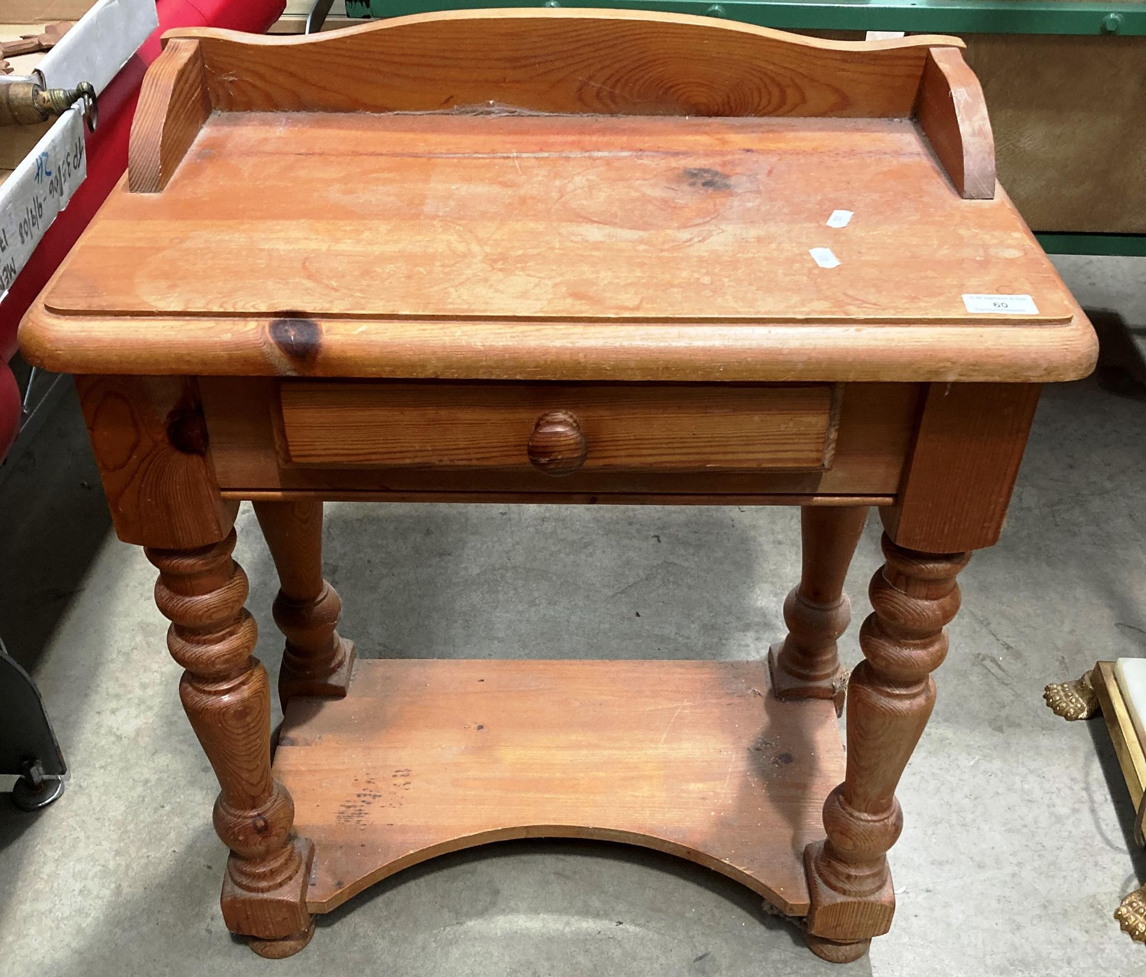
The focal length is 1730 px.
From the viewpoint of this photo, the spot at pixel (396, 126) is 5 feet away.
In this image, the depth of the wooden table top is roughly 4 feet.
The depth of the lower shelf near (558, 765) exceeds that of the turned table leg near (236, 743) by 1 foot.
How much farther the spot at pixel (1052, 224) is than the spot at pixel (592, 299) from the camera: 3 feet.
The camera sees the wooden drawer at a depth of 4 feet.
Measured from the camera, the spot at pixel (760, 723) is 6 feet away.
